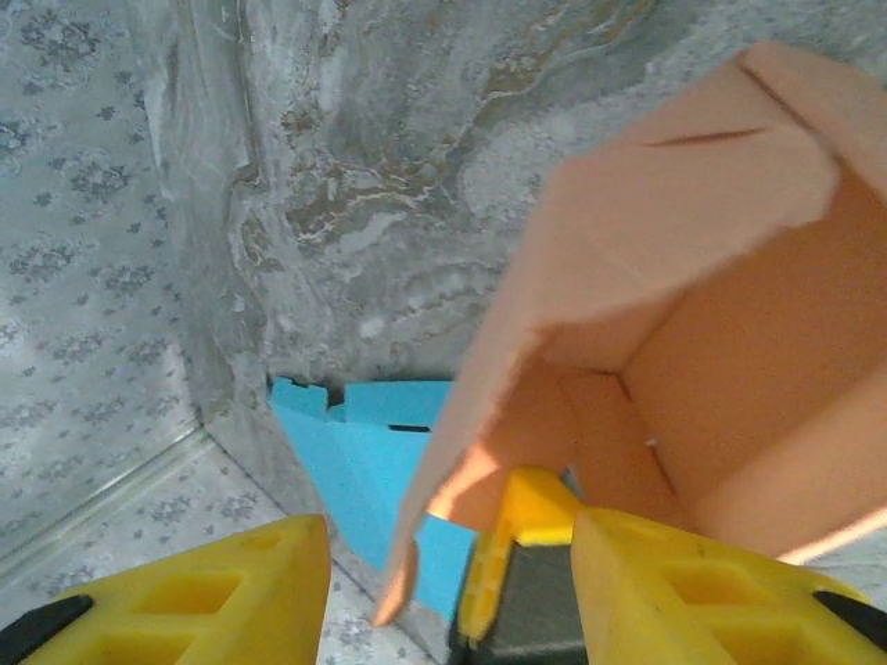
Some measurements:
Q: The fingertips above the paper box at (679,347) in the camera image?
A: no
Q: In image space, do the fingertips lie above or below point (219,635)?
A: above
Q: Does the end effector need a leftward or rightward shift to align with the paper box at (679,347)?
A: right
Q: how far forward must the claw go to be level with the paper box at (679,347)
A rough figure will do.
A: 12 cm
